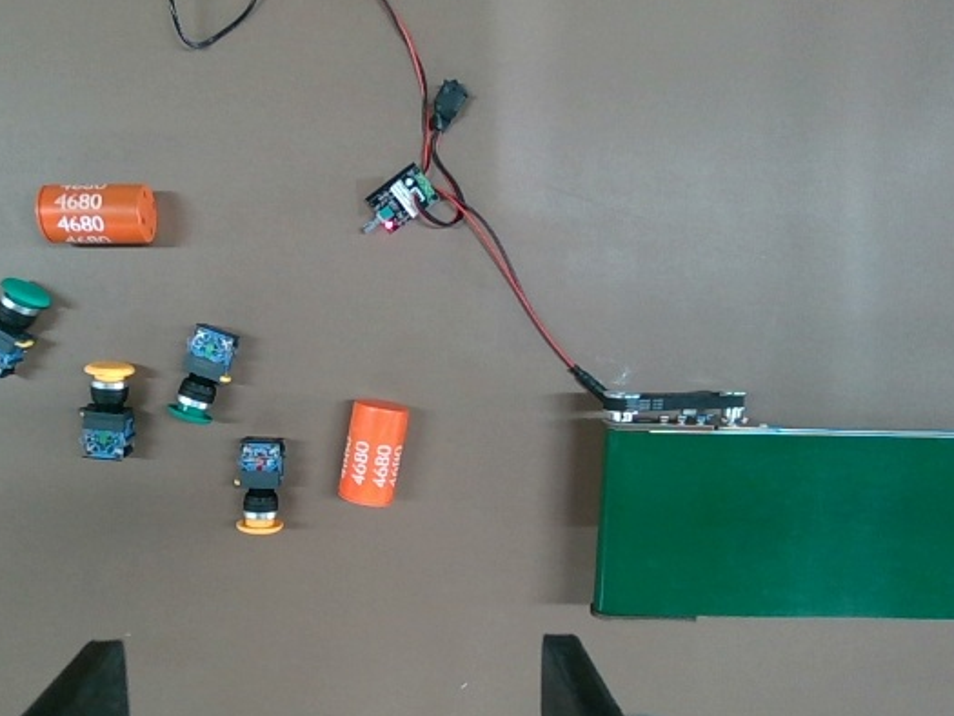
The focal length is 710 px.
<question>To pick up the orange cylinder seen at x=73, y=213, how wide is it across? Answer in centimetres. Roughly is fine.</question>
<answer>~4 cm</answer>
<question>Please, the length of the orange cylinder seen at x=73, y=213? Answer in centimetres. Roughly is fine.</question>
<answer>~9 cm</answer>
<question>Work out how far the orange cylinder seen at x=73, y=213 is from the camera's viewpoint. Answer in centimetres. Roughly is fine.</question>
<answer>~54 cm</answer>
